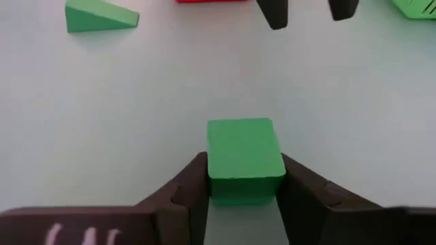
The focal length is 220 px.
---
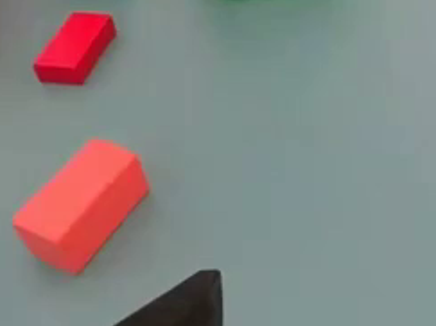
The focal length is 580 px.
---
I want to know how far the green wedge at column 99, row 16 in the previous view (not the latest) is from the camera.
19.6 centimeters
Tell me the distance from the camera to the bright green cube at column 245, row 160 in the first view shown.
8.8 centimeters
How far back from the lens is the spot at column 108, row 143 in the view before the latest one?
12.5 centimeters
